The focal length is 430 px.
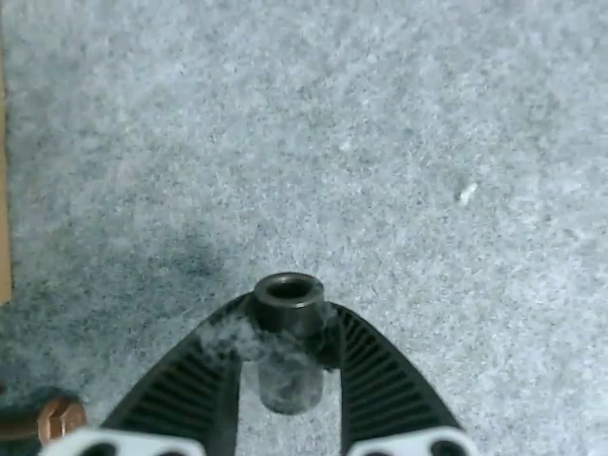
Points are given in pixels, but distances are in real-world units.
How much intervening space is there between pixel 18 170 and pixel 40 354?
0.077 meters

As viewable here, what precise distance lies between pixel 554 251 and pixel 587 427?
0.245ft

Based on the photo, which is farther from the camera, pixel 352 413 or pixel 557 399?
pixel 557 399

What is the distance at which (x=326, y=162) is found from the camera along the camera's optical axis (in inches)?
6.87

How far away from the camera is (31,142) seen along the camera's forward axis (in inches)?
6.93

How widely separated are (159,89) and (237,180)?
0.160 ft

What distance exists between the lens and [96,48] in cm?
17.5

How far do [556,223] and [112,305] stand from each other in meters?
0.183

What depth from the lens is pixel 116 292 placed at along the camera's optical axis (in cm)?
17.7

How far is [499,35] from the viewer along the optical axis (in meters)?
0.172

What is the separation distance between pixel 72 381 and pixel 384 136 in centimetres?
16.4

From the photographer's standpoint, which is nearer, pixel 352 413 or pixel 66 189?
pixel 352 413

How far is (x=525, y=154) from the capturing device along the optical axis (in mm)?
173

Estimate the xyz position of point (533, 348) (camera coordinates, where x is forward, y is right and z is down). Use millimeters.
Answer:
(175, 89, 49)

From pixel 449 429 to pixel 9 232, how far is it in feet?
0.593

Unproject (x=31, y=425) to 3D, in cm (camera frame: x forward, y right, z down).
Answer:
(17.0, -11.3, 7.8)

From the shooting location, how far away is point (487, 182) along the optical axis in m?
0.173

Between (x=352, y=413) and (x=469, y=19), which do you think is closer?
(x=352, y=413)

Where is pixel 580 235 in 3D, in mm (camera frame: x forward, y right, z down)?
(173, 107, 3)

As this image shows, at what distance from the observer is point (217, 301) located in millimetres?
177

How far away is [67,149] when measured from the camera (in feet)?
0.577
